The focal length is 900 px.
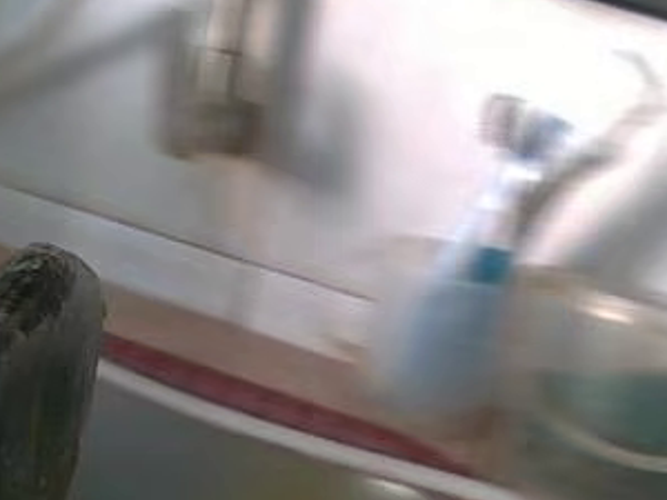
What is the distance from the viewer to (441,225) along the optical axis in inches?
17.95

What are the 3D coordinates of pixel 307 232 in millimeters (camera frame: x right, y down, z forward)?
(-14, -10, 476)

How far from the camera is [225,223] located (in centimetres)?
48.8

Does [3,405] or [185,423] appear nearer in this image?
[3,405]

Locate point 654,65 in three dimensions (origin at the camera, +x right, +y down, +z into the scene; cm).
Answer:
(14.7, -8.5, 41.5)

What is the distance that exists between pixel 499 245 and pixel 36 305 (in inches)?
12.46

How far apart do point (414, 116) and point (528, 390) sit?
156 mm

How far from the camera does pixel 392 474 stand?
0.382 m

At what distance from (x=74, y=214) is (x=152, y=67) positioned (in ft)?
0.322

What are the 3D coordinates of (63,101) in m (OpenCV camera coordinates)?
(-0.152, -0.084, 0.499)

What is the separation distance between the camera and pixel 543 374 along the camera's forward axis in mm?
353

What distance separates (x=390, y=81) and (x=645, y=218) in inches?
5.52

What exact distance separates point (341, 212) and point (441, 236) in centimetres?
5.4

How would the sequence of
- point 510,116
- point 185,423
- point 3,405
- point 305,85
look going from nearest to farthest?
point 3,405 → point 510,116 → point 185,423 → point 305,85

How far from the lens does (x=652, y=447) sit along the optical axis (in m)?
0.333

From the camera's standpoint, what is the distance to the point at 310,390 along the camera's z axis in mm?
438

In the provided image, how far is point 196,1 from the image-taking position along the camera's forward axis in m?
0.466

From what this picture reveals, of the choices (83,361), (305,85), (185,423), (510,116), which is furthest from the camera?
(305,85)

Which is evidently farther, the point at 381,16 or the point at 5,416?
the point at 381,16

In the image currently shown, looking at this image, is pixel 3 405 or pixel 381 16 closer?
pixel 3 405

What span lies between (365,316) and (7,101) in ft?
0.804

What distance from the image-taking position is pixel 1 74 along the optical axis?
1.656 feet

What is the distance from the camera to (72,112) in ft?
1.636
